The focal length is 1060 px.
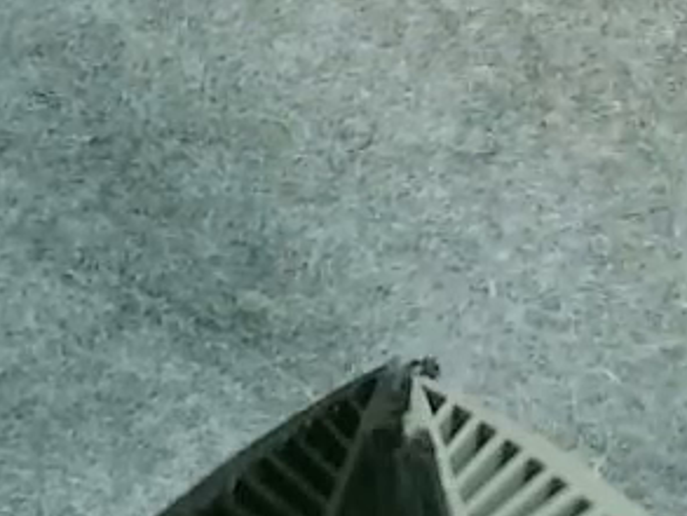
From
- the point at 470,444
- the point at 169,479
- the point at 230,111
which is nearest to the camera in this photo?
the point at 470,444

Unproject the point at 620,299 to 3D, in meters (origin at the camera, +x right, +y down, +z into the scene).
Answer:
(0.054, 0.008, 0.202)

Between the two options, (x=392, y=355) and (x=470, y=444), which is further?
(x=392, y=355)

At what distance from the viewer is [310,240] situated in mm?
207

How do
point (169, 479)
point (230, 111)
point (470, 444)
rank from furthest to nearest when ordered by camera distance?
point (230, 111), point (169, 479), point (470, 444)

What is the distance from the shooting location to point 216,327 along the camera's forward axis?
7.94 inches

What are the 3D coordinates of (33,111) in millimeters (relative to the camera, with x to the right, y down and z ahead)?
(-61, -29, 218)

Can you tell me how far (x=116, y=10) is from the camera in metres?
0.23

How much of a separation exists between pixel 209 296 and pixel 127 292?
0.01 meters

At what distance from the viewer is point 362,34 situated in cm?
22.3

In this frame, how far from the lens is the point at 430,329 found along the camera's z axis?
200 millimetres

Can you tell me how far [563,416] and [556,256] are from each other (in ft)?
0.10

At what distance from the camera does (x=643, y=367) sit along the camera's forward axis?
197 millimetres

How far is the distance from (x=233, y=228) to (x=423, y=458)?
0.325 ft

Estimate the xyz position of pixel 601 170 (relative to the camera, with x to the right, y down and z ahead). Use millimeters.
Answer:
(52, -18, 211)

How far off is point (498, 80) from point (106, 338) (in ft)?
0.31

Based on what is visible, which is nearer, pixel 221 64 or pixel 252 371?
pixel 252 371

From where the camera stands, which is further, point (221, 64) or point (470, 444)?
point (221, 64)

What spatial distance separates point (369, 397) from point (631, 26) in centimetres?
12.8

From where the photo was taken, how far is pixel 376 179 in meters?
0.21

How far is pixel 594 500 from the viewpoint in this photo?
0.333ft

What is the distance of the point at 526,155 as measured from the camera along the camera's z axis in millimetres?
213

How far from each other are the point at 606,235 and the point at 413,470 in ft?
0.33
